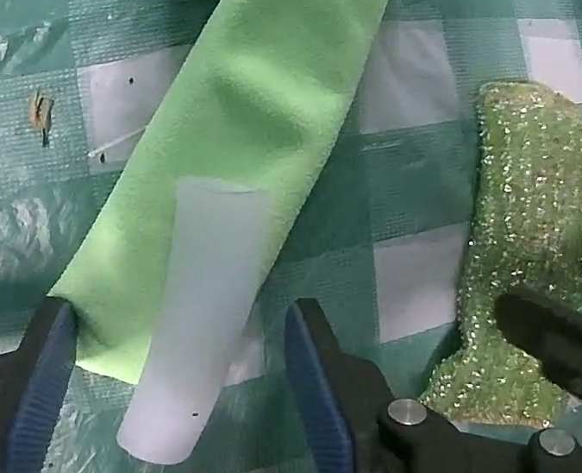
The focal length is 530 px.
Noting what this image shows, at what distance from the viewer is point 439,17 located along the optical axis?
143 mm

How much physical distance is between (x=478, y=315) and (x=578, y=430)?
0.100 meters

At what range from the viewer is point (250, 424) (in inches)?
5.48

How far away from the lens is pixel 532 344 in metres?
0.126

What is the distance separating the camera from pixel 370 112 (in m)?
0.139

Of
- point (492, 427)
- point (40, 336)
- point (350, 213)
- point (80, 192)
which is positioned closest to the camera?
point (40, 336)

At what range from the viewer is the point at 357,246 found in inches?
5.61

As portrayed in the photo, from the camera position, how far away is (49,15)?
0.106 m

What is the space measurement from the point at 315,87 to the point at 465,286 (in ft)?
0.258

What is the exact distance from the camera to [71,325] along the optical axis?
10.9cm

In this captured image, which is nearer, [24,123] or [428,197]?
[24,123]

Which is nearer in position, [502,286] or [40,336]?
[40,336]

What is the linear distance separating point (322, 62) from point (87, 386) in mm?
97

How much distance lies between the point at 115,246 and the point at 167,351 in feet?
0.086

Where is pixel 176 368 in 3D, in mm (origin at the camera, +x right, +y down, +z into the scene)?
(-25, 30, 115)

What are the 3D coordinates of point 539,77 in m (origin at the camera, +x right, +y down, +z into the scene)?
(0.087, -0.050, 0.161)

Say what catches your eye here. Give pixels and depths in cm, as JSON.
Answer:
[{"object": "green cloth", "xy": [284, 74], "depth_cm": 11.1}, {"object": "pale translucent strip", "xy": [197, 333], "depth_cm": 11.4}]

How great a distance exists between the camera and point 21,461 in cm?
7.1
